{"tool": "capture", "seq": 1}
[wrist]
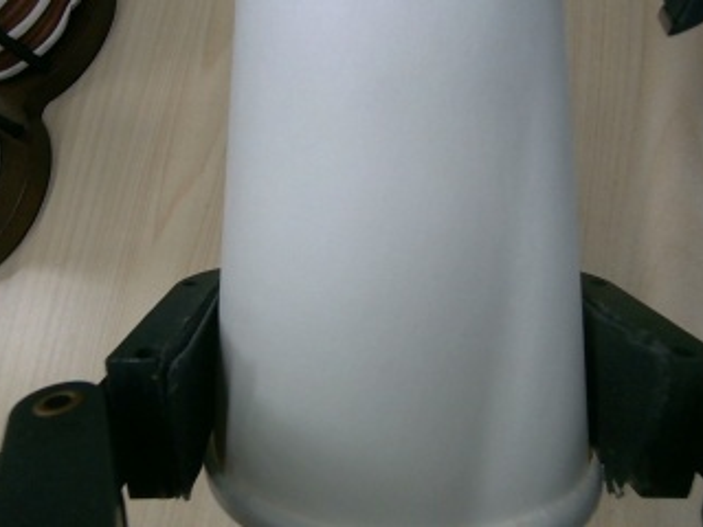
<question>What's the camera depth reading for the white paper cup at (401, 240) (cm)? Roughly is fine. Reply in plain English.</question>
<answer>The distance from the camera to the white paper cup at (401, 240) is 6 cm.</answer>
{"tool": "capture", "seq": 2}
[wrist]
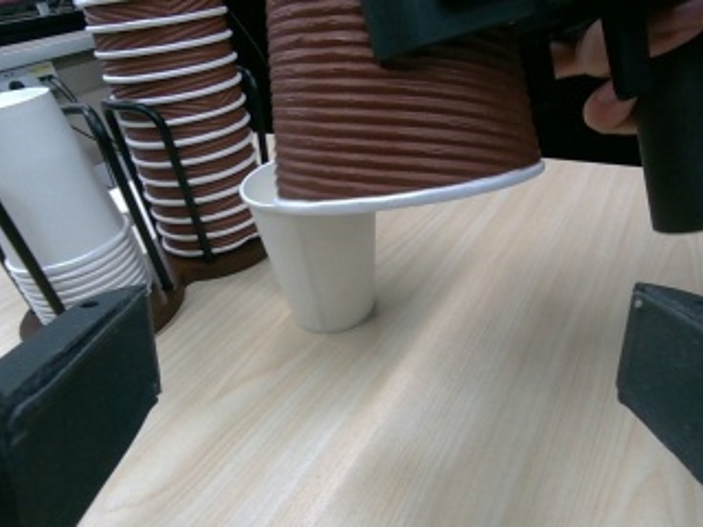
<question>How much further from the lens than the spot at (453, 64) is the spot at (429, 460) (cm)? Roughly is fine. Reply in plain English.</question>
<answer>Taking the spot at (453, 64) as the reference, the spot at (429, 460) is farther away by 9 cm.</answer>
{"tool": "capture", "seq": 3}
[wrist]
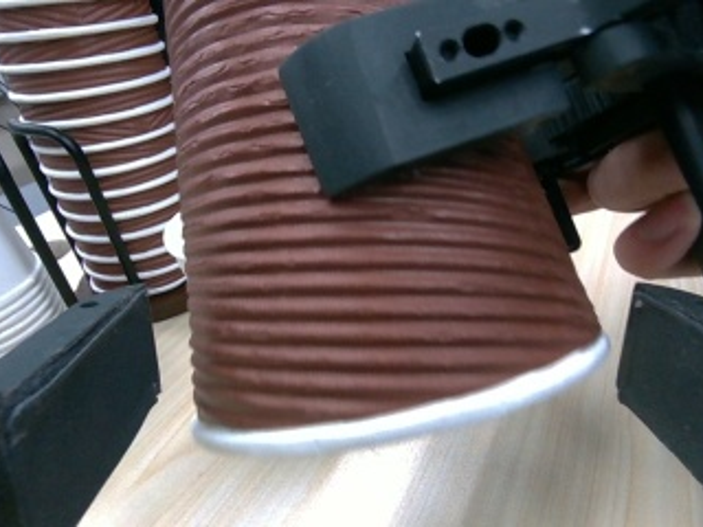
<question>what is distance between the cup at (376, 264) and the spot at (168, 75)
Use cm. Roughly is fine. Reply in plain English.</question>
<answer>Straight-line distance, the cup at (376, 264) to the spot at (168, 75): 26 cm.</answer>
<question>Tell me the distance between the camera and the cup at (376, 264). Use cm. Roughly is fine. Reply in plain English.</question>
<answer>The cup at (376, 264) is at a depth of 6 cm.</answer>
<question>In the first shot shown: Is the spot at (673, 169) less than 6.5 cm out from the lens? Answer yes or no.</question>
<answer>No</answer>
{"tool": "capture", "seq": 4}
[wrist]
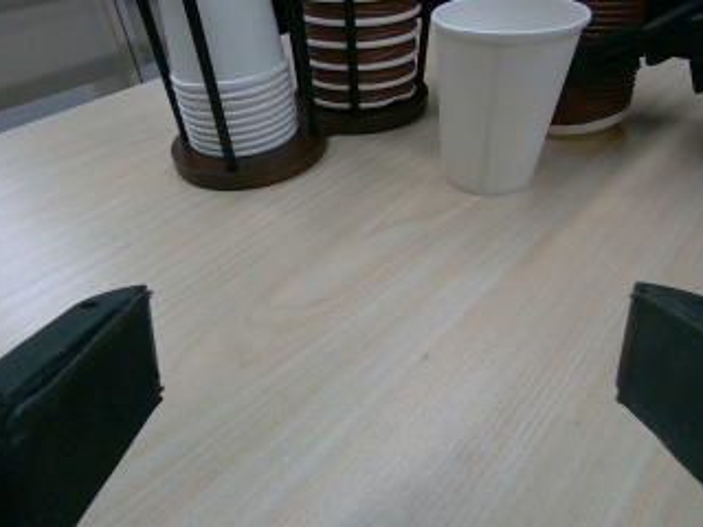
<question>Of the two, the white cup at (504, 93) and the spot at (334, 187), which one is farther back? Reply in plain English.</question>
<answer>Checking the white cup at (504, 93) against the spot at (334, 187), the farther from the camera turns out to be the spot at (334, 187).</answer>
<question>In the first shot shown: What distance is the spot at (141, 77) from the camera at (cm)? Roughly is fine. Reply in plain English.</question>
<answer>Seen from the camera, the spot at (141, 77) lies at a depth of 24 cm.</answer>
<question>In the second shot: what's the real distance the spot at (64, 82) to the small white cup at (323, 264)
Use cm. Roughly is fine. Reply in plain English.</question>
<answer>Measured point to point, the spot at (64, 82) and the small white cup at (323, 264) are 162 cm apart.</answer>
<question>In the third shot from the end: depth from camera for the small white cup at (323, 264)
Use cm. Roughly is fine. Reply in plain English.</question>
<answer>Along the camera's viewing axis, the small white cup at (323, 264) is 25 cm out.</answer>
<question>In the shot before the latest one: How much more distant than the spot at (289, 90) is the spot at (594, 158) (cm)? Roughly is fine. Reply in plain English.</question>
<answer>From the camera, the spot at (594, 158) is more distant than the spot at (289, 90) by 6 cm.</answer>
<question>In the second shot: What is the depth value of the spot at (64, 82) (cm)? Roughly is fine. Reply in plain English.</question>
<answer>Judging by eye, the spot at (64, 82) is 148 cm from the camera.</answer>
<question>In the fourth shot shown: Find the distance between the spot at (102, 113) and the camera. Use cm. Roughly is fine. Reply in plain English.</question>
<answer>The distance from the camera to the spot at (102, 113) comes out to 41 cm.</answer>
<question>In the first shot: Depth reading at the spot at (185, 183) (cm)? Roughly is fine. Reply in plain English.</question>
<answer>In camera coordinates, the spot at (185, 183) has a depth of 21 cm.</answer>
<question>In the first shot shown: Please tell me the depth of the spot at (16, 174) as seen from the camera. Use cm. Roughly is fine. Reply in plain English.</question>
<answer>The distance between the lens and the spot at (16, 174) is 23 cm.</answer>
